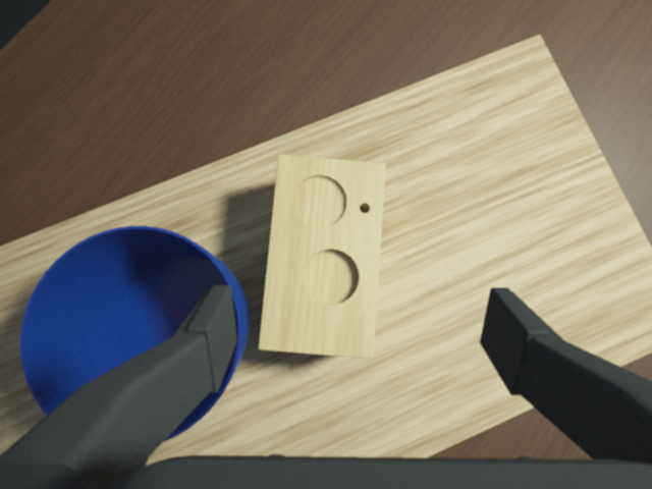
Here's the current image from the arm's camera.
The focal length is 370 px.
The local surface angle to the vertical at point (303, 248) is 90°.
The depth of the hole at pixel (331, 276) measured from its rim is 0.7 cm.
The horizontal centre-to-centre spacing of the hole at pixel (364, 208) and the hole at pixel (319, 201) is 3.3 cm.
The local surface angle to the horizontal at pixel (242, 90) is 0°.
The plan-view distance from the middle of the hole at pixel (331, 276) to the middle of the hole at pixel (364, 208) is 5.6 cm.
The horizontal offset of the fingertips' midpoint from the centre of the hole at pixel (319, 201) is 7.3 cm.
